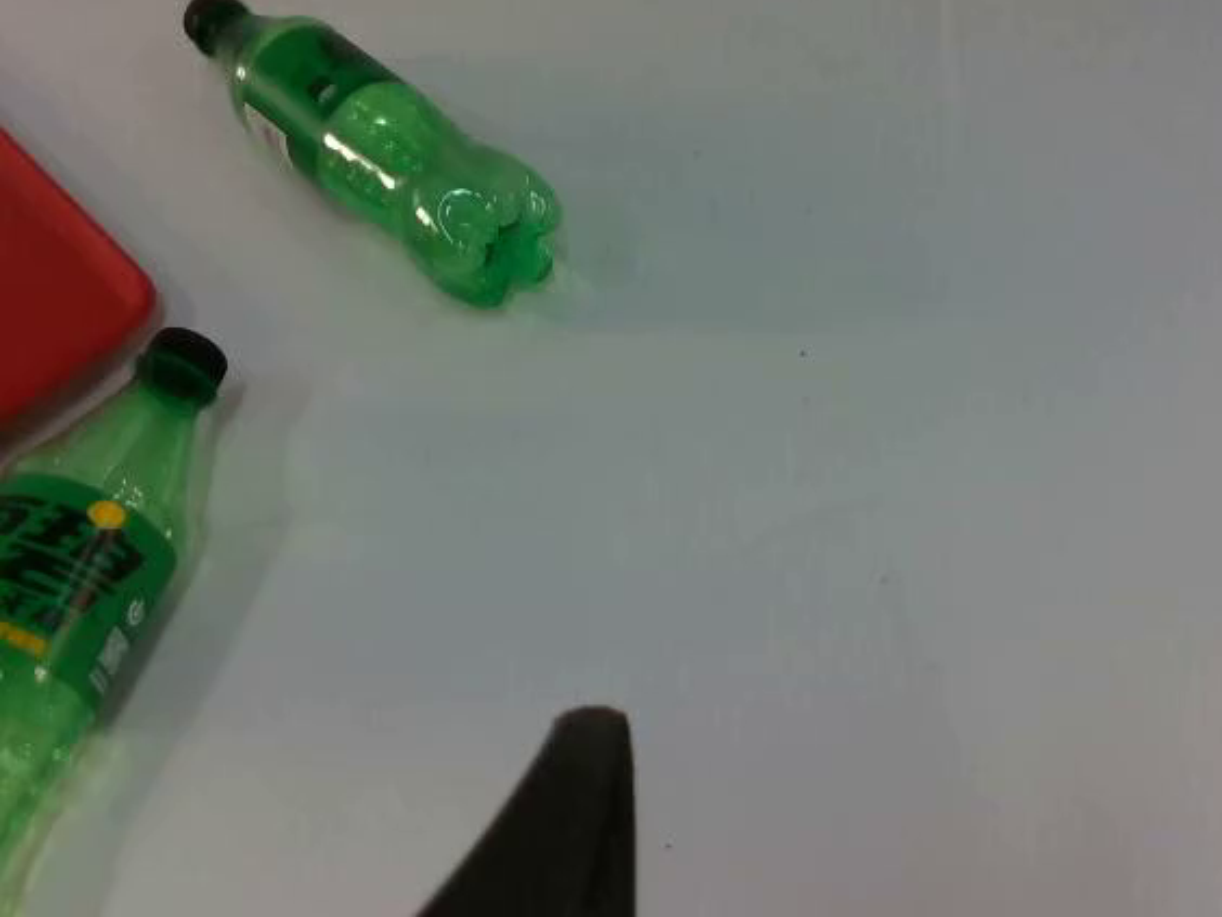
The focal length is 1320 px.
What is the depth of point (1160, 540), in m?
0.469
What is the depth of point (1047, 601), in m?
0.454
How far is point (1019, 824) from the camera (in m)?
0.403
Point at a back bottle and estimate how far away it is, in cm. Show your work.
Pixel: (371, 146)
Edge pixels: (330, 196), (409, 84)
Apparent size = √((409 - 330)² + (196 - 84)²) = 137 px
Real size ≈ 5.8 cm
Distance from the camera = focal length × real size / apparent size = 1320 × 5.8 / 137 = 55.9 cm
